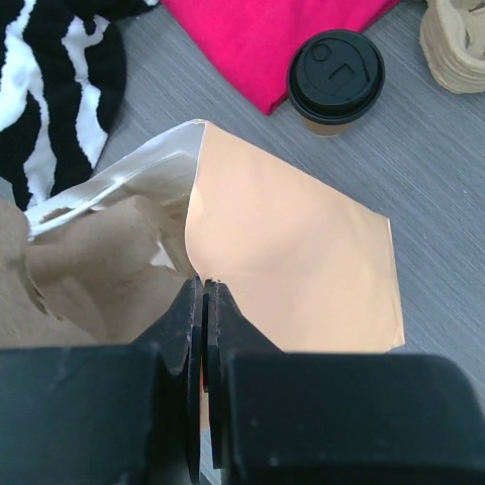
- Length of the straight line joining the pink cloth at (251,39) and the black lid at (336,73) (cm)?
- 14.4 cm or so.
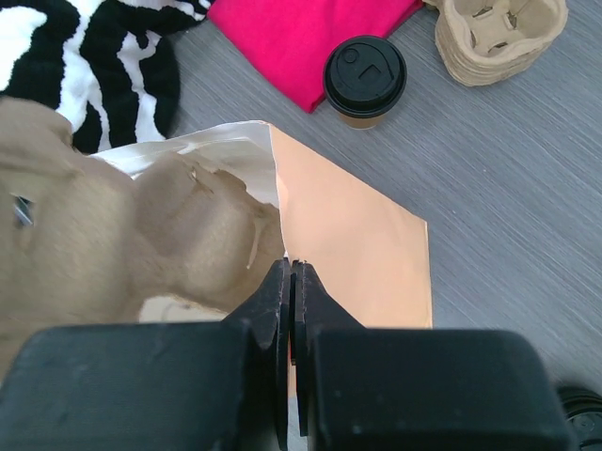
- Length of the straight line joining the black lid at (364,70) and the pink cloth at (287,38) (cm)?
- 15.3 cm or so.
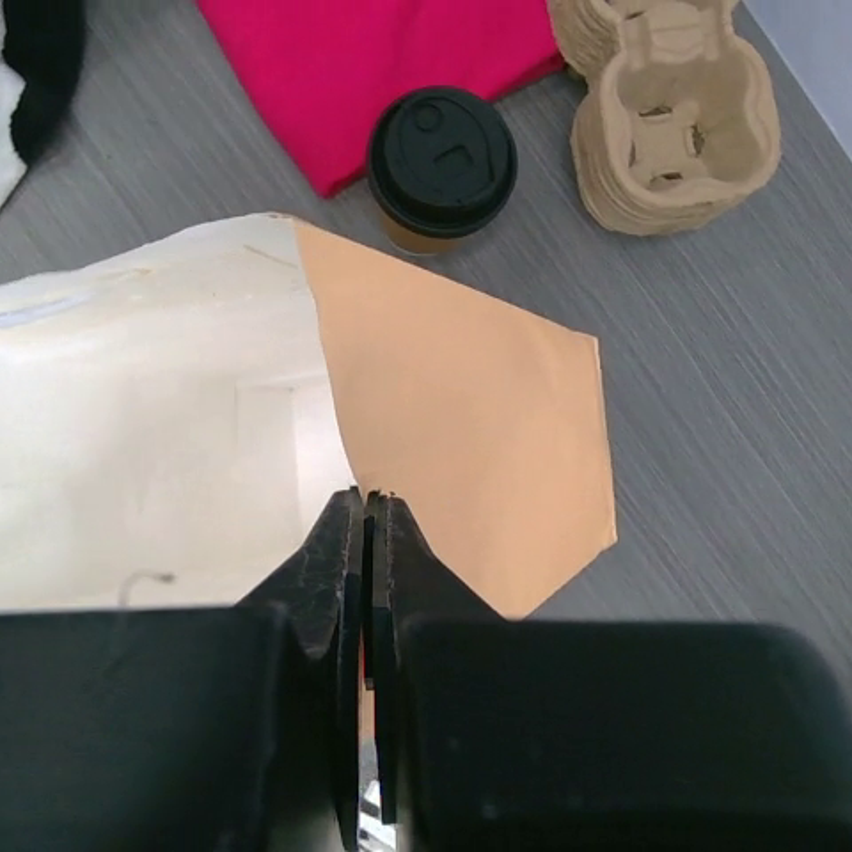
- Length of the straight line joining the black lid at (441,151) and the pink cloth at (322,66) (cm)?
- 14.0 cm or so.
